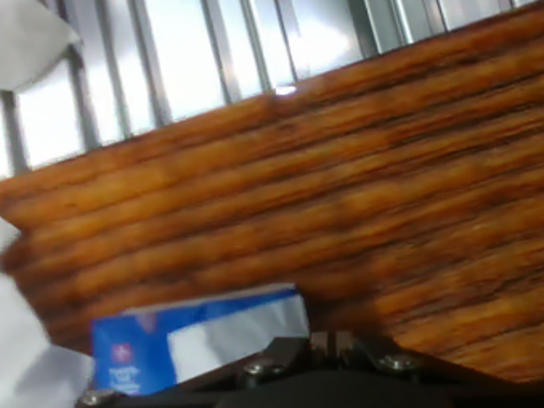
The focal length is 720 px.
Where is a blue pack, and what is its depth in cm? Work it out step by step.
Position in the image: (164, 344)
Opposite edges: (96, 360), (307, 322)
Size in pixels = √((307 − 96)² + (360 − 322)²) = 214 px
Actual size ≈ 9.7 cm
Depth = focal length × actual size ÷ size in pixels = 720 × 9.7 ÷ 214 = 32.6 cm
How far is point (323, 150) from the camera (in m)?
0.390
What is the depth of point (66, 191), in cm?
39.1
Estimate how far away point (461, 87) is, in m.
0.393
